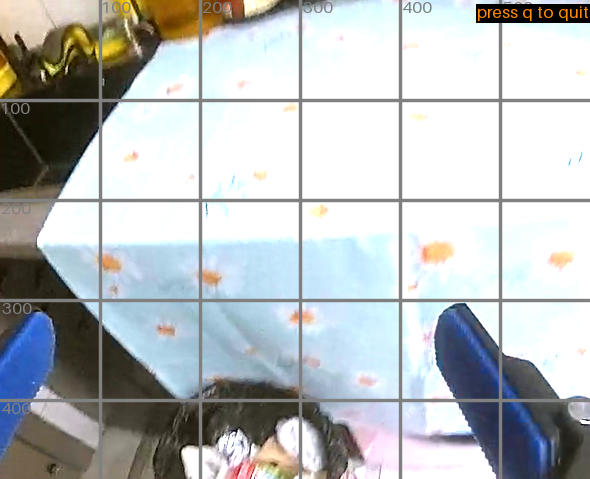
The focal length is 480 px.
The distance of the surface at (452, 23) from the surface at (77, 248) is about 49.1 centimeters.
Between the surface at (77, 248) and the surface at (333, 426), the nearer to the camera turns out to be the surface at (77, 248).
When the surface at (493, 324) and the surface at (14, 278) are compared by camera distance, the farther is the surface at (14, 278).
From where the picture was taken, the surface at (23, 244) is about 45.4 centimeters away.
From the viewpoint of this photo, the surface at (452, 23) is 50.4 centimeters away.
